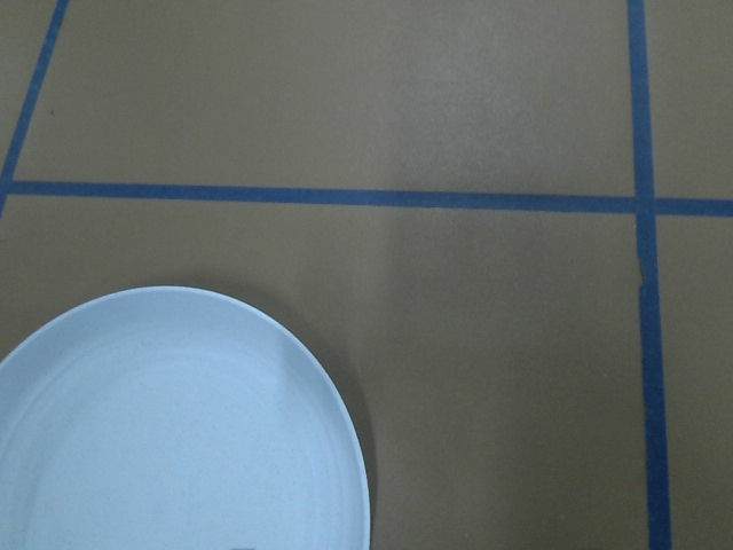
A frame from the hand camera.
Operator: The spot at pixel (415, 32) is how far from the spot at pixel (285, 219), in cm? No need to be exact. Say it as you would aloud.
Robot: Fifteen centimetres.
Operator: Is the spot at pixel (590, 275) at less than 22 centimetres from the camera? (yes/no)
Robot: No.
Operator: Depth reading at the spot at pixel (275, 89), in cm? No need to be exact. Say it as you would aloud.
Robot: Thirty-four centimetres.
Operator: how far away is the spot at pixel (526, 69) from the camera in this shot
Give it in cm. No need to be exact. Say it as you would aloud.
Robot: Thirty-two centimetres.
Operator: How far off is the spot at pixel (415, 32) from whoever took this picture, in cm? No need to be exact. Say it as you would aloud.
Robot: Thirty-four centimetres.
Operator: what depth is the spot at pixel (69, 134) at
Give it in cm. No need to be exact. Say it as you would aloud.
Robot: Thirty-five centimetres.
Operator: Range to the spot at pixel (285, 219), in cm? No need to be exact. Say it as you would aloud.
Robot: Thirty-one centimetres.
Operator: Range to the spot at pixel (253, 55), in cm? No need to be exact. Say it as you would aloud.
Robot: Thirty-five centimetres.
